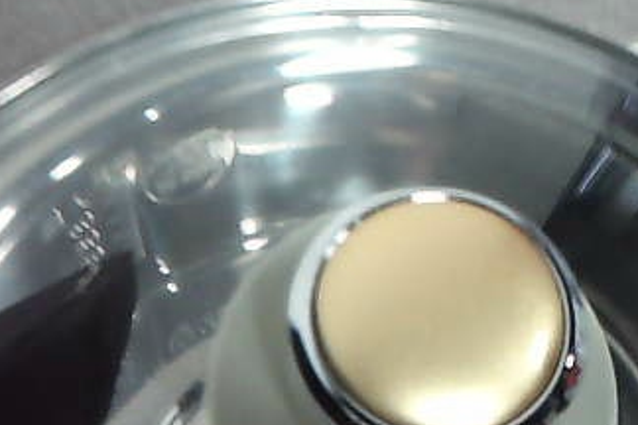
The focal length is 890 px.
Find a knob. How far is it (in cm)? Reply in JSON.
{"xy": [436, 341], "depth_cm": 14.2}
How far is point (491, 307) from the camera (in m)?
0.147
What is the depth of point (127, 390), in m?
0.245
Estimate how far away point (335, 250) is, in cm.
14.9
